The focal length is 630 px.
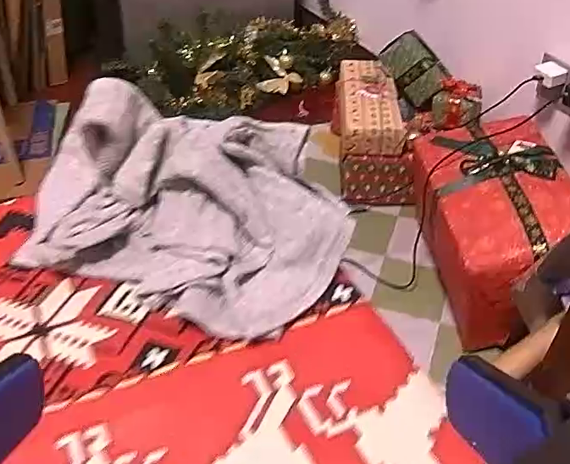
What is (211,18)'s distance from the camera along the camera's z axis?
1580mm

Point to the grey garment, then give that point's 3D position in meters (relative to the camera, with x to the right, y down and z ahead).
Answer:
(185, 219), at (-0.075, -0.009, 0.466)

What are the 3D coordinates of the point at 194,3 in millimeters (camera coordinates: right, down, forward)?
(-234, -597, 1562)

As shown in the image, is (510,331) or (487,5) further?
(487,5)

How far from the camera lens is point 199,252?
1.454 ft

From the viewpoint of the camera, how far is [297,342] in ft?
1.312

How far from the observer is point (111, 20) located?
1.528m

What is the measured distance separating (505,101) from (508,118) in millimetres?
35

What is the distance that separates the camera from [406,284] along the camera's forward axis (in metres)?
1.153

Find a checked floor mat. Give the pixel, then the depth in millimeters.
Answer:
(379, 244), 1223 millimeters

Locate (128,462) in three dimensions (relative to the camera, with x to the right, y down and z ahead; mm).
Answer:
(-87, 131, 330)

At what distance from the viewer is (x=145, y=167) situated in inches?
18.89

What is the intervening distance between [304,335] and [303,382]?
37 mm

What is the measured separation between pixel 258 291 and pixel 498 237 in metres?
0.613

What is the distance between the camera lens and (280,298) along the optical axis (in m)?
0.419

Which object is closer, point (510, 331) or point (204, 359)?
point (204, 359)

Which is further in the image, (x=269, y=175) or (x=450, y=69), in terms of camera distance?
(x=450, y=69)

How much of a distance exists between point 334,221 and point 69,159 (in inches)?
8.64

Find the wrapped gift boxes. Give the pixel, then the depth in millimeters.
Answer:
[498,219], 956 millimeters

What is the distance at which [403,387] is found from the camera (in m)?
0.374
